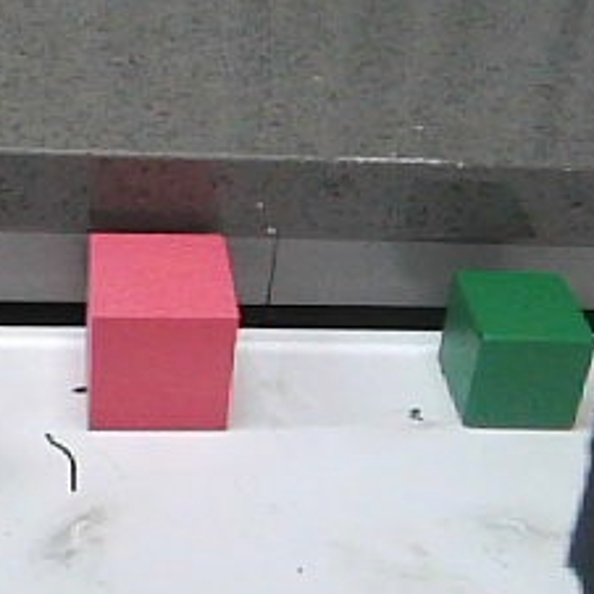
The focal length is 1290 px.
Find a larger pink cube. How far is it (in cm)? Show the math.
Position in the image: (164, 295)
Endpoints: (162, 235), (162, 427)
Size in the image = 427 - 235 = 192 px
Real size ≈ 8.0 cm
Depth = focal length × real size / size in the image = 1290 × 8.0 / 192 = 53.8 cm
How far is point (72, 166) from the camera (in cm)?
55.3
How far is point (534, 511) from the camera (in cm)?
51.2
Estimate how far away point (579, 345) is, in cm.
53.0
